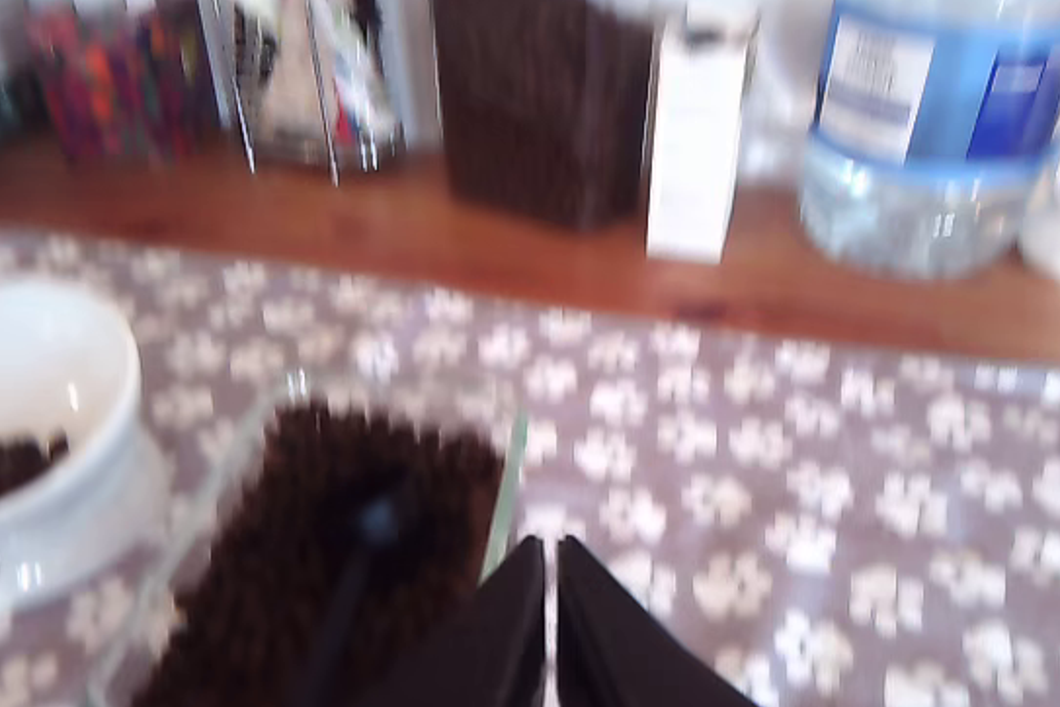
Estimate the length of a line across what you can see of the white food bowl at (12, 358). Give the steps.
Physical size ≈ 14.5 cm
Opposite edges: (28, 278), (34, 602)
Size in the image = √((34 - 28)² + (602 - 278)²) = 324 px
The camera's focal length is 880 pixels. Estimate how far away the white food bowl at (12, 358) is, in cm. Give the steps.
Depth = focal length × physical size / size in the image = 880 × 14.5 / 324 = 39.4 cm
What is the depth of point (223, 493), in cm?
34.1
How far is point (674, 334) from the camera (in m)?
0.532
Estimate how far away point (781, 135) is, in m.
0.695
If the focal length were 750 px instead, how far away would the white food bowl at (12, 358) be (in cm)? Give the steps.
Depth = focal length × physical size / size in the image = 750 × 14.5 / 324 = 33.6 cm
